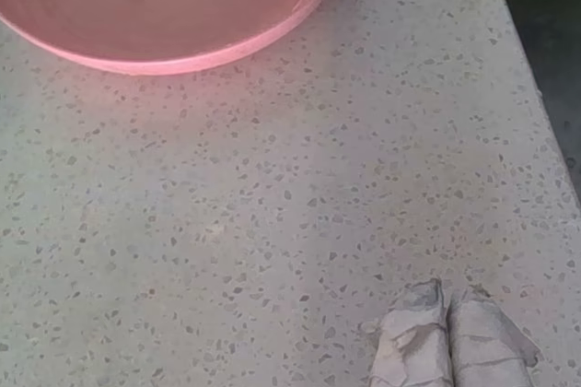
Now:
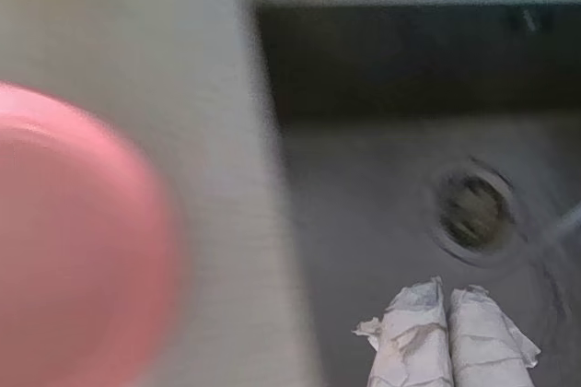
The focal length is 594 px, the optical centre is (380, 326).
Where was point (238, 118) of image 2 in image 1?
out of view
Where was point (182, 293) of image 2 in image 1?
out of view
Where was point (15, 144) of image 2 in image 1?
out of view
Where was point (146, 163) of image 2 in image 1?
out of view
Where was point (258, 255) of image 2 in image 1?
out of view
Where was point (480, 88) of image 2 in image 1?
out of view
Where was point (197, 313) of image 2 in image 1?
out of view
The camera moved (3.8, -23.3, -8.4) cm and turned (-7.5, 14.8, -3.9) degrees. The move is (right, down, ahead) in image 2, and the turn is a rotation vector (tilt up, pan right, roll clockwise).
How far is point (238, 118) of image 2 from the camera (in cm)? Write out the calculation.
Same point in image 1: out of view, so can't triangulate
Estimated depth ≈ 41.0 cm
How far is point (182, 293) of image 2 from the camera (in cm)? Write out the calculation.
Same point in image 1: out of view, so can't triangulate
Estimated depth ≈ 38.0 cm
